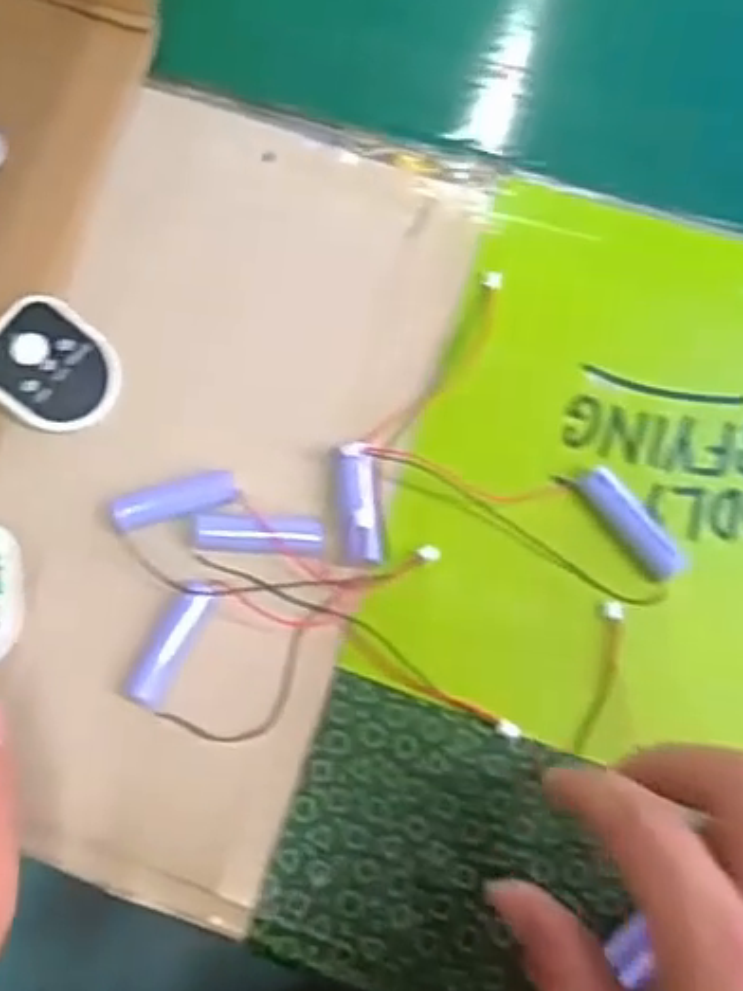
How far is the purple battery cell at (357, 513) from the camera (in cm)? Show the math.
Edges: (351, 443), (363, 568)
Actual size ≈ 5.0 cm
Size in pixels = √((363 - 351)² + (568 - 443)²) = 126 px
Focal length ≈ 1080 px
Distance = focal length × actual size / size in pixels = 1080 × 5.0 / 126 = 42.9 cm
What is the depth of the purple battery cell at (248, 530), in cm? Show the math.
Edges: (188, 529), (325, 538)
Actual size ≈ 5.4 cm
Size in pixels = √((325 - 188)² + (538 - 529)²) = 137 px
Distance = focal length × actual size / size in pixels = 1080 × 5.4 / 137 = 42.6 cm
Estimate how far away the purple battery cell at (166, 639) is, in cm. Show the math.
Edges: (202, 583), (138, 706)
Actual size ≈ 5.3 cm
Size in pixels = √((202 - 138)² + (706 - 583)²) = 139 px
Distance = focal length × actual size / size in pixels = 1080 × 5.3 / 139 = 41.2 cm
